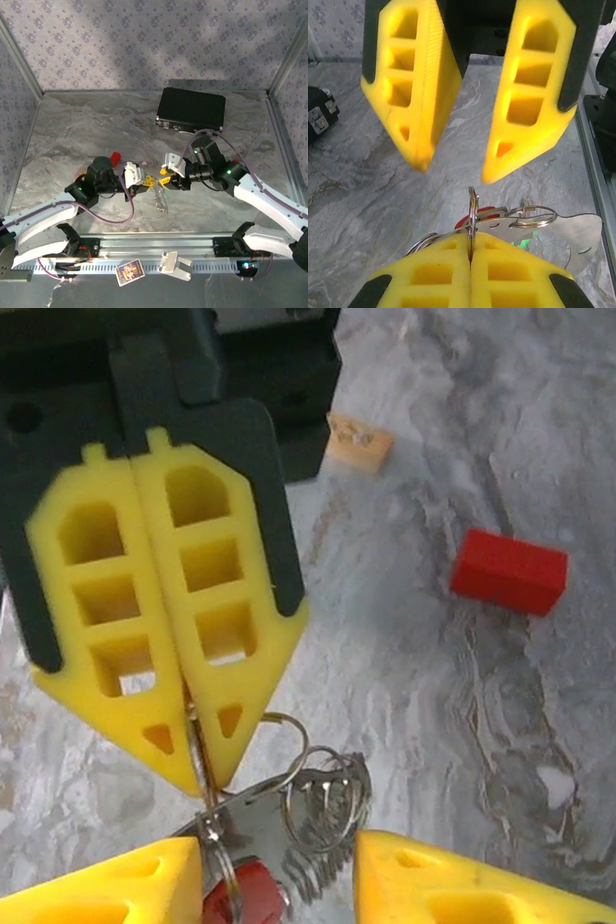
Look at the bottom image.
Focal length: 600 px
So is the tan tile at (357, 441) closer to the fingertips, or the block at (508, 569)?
block

